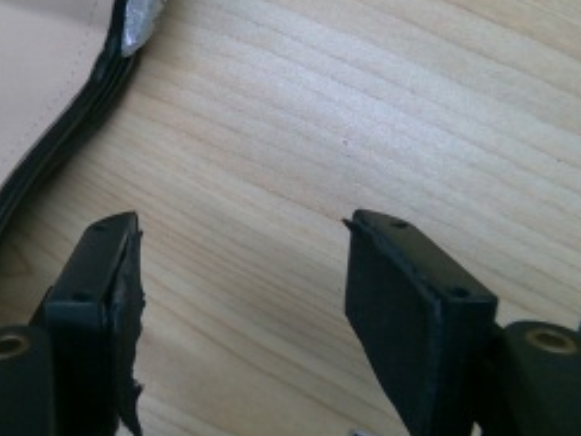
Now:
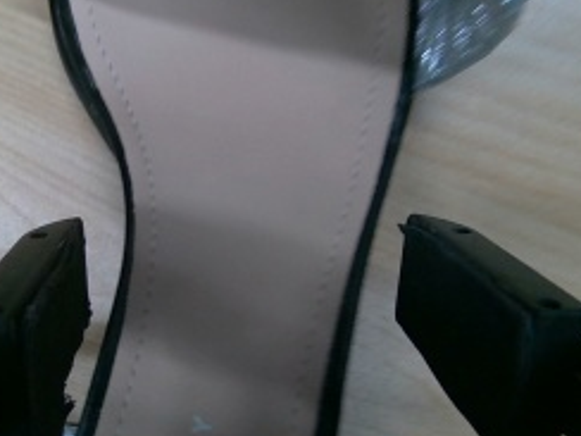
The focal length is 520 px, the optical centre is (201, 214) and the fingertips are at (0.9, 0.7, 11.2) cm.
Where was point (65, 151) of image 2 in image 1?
out of view
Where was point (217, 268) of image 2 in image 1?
out of view
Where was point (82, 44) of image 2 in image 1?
out of view
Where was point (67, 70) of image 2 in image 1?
out of view
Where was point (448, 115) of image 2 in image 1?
[170, 87]
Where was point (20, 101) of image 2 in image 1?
out of view
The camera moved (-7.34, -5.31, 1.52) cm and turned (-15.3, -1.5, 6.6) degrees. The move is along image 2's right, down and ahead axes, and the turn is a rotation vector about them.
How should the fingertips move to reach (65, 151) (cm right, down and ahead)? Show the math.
Match in image 1: out of view, so can't triangulate
Depth by eye ≈ 13.5 cm
Right of the camera = (x - centre x) · depth / focal length = (65 - 201) · 13.5 / 520 = -3.5 cm
Down from the camera = (y - centre y) · depth / focal length = (151 - 214) · 13.5 / 520 = -1.6 cm
From the fingertips = (right, down, depth) - fingertips = (-3.5, -1.6, 13.5) - (0.9, 0.7, 11.2) = (-4.4, -2.3, 2.3) cm
Between the fingers? no
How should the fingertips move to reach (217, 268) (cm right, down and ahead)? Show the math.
Match in image 1: out of view, so can't triangulate
Depth by eye ≈ 10.6 cm
Right of the camera = (x - centre x) · depth / focal length = (217 - 201) · 10.6 / 520 = 0.3 cm
Down from the camera = (y - centre y) · depth / focal length = (268 - 214) · 10.6 / 520 = 1.1 cm
From the fingertips = (right, down, depth) - fingertips = (0.3, 1.1, 10.6) - (0.9, 0.7, 11.2) = (-0.6, 0.4, -0.6) cm
Between the fingers? yes
